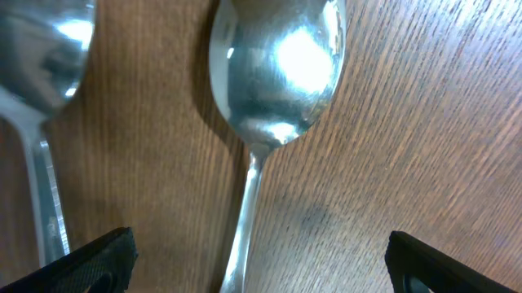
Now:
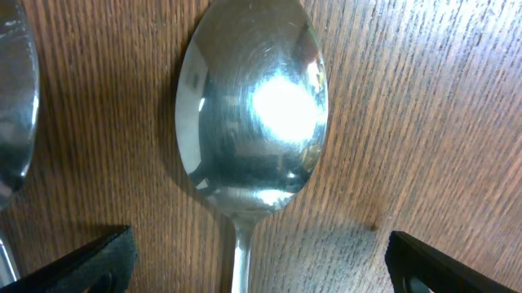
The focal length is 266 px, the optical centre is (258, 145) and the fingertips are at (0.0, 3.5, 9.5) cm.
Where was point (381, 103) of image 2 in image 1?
[391, 58]
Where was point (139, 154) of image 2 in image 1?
[170, 85]
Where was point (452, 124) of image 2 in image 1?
[452, 86]
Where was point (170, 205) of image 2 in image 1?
[192, 136]
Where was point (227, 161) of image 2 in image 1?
[249, 98]
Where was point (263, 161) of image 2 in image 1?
[278, 104]
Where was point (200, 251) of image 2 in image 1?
[213, 183]
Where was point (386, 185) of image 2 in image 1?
[386, 137]
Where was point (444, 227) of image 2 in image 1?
[433, 183]
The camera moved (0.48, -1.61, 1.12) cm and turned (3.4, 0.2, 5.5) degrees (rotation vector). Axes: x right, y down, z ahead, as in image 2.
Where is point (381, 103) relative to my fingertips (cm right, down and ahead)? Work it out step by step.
In image 1: (391, 58)
Lens distortion: small
With the camera's turn undone = (391, 58) rotated by (-3.4, -0.2, -5.5) degrees = (379, 63)
Shift in y = 63 − 103 = -40 px
Pixels from centre = 63 − 145 = -82 px
Depth = (focal length × move down − pixels from centre × move ahead) ÷ shift = (266 × (-1.61) − (-82) × 1.12) ÷ (-40) = (-428.26 − (-91.84)) ÷ (-40) = -336.42 ÷ (-40) = 8.4 cm
Right of the camera = (x − centre x) × depth ÷ focal length = (381 − 258) × 8.4 ÷ 266 = 3.9 cm
Down from the camera = (y − centre y) × depth ÷ focal length = (103 − 145) × 8.4 ÷ 266 = -1.3 cm
Offset = (right, down, depth) − fingertips = (3.9, -1.3, 8.4) − (0.0, 3.5, 9.5) = (3.9, -4.8, -1.1) cm
Between the fingers? no
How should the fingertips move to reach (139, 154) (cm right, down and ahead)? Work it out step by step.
In image 1: (170, 85)
Lens distortion: small
With the camera's turn undone = (170, 85) rotated by (-3.4, -0.2, -5.5) degrees = (165, 110)
Shift in y = 110 − 154 = -44 px
Pixels from centre = 110 − 145 = -35 px
Depth = (focal length × move down − pixels from centre × move ahead) ÷ shift = (266 × (-1.61) − (-35) × 1.12) ÷ (-44) = (-428.26 − (-39.2)) ÷ (-44) = -389.06 ÷ (-44) = 8.8 cm
Right of the camera = (x − centre x) × depth ÷ focal length = (139 − 258) × 8.8 ÷ 266 = -3.9 cm
Down from the camera = (y − centre y) × depth ÷ focal length = (154 − 145) × 8.8 ÷ 266 = 0.3 cm
Offset = (right, down, depth) − fingertips = (-3.9, 0.3, 8.8) − (0.0, 3.5, 9.5) = (-3.9, -3.2, -0.7) cm
Between the fingers? no
